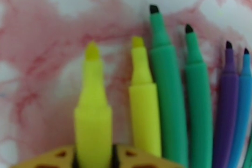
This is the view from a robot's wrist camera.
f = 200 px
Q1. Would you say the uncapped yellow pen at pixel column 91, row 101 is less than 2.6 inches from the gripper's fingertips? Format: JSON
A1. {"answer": true}

